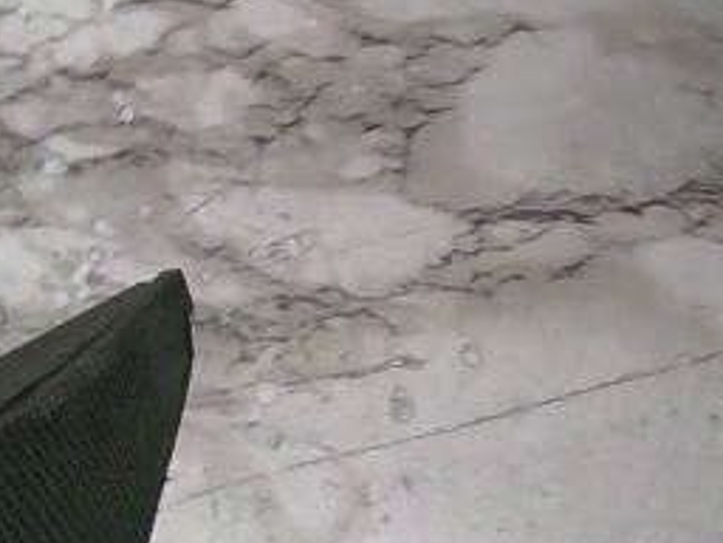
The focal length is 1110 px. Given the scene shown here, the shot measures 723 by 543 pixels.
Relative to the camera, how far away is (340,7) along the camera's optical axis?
0.988 ft

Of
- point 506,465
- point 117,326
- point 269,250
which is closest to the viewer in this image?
point 117,326

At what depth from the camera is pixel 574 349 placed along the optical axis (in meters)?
0.274

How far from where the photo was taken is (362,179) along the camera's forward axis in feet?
0.966

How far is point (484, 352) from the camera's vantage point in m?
0.280

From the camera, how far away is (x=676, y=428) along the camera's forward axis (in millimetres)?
264

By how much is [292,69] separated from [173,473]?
11.1 centimetres

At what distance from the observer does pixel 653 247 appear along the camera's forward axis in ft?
0.885

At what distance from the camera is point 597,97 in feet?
0.910

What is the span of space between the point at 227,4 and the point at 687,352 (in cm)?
15.7

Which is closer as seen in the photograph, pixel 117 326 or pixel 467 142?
pixel 117 326

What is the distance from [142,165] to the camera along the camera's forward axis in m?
0.314

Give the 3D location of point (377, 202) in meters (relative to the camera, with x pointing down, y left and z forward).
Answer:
(-0.018, -0.005, 0.293)

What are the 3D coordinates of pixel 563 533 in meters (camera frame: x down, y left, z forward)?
(0.063, -0.049, 0.271)

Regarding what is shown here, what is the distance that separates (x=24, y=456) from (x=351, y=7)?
0.215 m

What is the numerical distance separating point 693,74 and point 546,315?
0.071 metres

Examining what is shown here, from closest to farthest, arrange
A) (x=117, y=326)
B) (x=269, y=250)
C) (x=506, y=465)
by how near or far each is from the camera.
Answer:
(x=117, y=326)
(x=506, y=465)
(x=269, y=250)

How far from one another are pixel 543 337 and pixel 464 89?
0.068 m

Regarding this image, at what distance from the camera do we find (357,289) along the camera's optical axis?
0.292 m

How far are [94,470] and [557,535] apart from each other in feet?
0.564

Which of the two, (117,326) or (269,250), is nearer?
(117,326)

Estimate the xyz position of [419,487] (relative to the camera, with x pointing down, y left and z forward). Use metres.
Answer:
(0.053, -0.015, 0.282)
